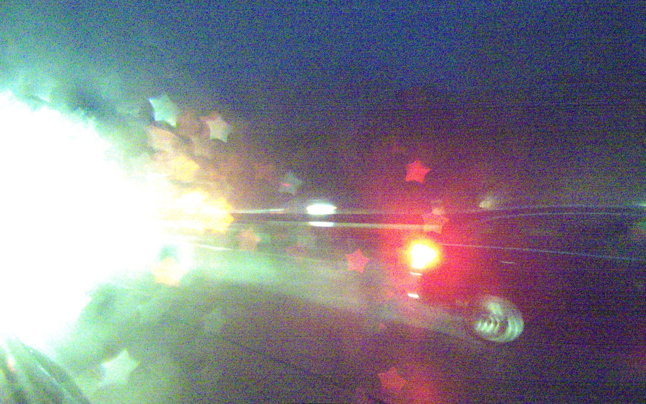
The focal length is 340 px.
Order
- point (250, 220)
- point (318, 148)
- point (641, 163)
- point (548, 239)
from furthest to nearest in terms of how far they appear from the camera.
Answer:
point (318, 148)
point (641, 163)
point (250, 220)
point (548, 239)

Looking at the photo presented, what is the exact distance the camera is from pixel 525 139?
75.4 ft

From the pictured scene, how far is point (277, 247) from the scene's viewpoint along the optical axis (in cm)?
1096

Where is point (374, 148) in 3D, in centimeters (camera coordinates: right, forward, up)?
(591, 3492, 531)

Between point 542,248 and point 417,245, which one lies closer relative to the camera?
point 542,248

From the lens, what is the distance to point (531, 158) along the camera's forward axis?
1020 inches

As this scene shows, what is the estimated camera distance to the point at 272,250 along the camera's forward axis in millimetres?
10437

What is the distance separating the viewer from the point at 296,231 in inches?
401

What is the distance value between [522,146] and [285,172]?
29772 mm

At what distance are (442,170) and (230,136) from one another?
32.4 metres

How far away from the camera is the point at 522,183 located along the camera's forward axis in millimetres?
23579

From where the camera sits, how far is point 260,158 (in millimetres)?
42079

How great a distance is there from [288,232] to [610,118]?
2279 cm

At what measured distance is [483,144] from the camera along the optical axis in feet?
85.9

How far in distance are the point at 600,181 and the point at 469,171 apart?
854 centimetres

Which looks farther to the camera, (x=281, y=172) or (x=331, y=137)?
(x=281, y=172)

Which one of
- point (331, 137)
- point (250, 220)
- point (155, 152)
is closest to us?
point (250, 220)

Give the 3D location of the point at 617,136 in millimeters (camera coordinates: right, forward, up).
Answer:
(18275, 20484, 3843)

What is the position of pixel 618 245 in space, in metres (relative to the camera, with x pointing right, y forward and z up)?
(3.14, 3.50, -0.45)

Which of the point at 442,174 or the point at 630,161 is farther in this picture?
the point at 442,174

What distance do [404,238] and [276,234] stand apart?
6.97m

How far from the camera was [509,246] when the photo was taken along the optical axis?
376 cm

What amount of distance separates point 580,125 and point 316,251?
23.0 metres
